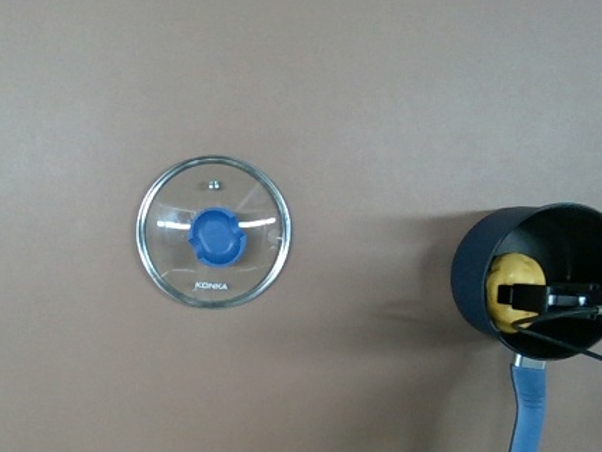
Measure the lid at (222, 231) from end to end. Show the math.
Actual size ≈ 17.1 cm
Edges: (138, 231), (289, 231)
Apparent size = 289 - 138 = 151 px
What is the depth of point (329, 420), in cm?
66.8
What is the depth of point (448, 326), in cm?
66.1
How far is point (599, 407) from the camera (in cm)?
69.5
